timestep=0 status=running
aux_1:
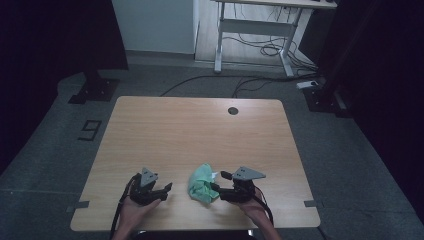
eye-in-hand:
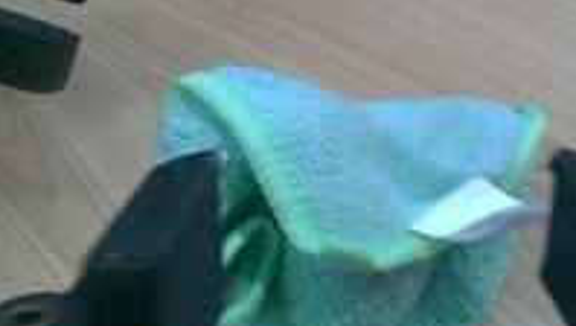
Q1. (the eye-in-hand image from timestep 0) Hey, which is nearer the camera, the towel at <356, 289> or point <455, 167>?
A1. the towel at <356, 289>

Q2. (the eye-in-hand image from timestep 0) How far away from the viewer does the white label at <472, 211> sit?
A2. 12.4 cm

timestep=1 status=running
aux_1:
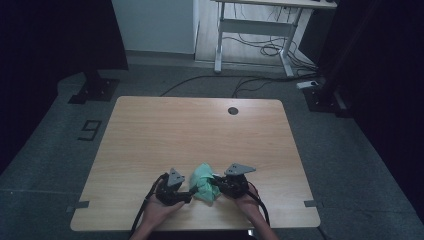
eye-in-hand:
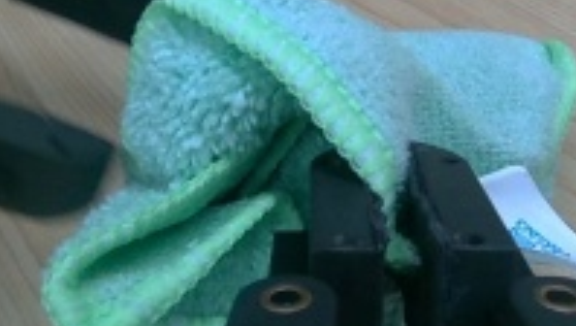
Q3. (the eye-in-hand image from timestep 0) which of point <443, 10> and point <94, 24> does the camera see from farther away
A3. point <94, 24>

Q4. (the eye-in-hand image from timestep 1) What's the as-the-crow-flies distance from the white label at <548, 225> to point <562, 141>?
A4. 6.2 cm

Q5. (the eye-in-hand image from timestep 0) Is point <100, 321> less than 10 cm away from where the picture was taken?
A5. yes

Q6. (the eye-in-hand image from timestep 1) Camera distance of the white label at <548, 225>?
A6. 11.2 cm

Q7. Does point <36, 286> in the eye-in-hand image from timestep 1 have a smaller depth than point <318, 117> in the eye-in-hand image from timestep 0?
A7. no

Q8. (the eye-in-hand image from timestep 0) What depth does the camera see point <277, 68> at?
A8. 27.1 cm

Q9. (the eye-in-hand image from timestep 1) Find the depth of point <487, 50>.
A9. 14.6 cm

